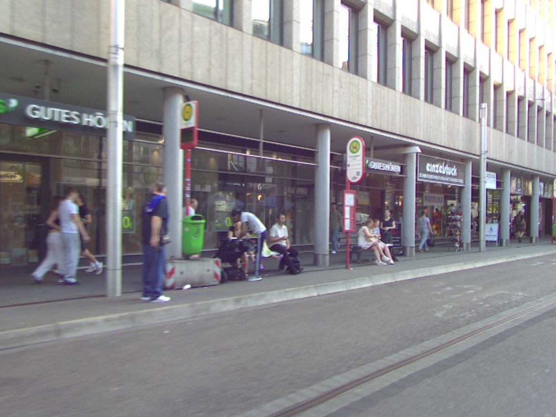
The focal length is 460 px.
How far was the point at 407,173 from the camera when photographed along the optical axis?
54.6 ft

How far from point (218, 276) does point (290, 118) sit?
5420mm

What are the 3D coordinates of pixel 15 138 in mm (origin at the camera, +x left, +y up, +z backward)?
(6944, 1779, -11654)

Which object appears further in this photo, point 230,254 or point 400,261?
point 400,261

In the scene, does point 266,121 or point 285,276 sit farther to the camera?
point 266,121

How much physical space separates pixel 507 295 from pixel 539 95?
21.0 m

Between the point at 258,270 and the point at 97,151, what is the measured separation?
7.76 m

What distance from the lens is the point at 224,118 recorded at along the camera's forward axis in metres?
12.5

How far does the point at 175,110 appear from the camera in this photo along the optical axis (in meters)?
9.18

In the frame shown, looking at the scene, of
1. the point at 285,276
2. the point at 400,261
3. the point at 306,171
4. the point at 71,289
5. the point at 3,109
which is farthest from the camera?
the point at 306,171

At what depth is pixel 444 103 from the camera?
1790 centimetres

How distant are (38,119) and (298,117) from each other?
23.0 ft

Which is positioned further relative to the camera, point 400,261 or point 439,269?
point 400,261

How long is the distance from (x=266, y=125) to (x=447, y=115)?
316 inches

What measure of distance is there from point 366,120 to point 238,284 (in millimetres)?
7217

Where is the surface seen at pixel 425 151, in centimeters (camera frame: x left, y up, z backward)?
(-531, 199, -1759)

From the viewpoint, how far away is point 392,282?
35.3ft

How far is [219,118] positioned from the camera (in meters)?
12.5

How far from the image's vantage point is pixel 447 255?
1673 cm

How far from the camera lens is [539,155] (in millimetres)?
26715

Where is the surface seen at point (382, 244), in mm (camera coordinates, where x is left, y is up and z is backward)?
(-3017, -1009, -13936)

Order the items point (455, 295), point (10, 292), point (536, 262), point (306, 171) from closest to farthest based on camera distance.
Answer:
1. point (10, 292)
2. point (455, 295)
3. point (536, 262)
4. point (306, 171)

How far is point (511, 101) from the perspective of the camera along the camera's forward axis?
24.4 metres
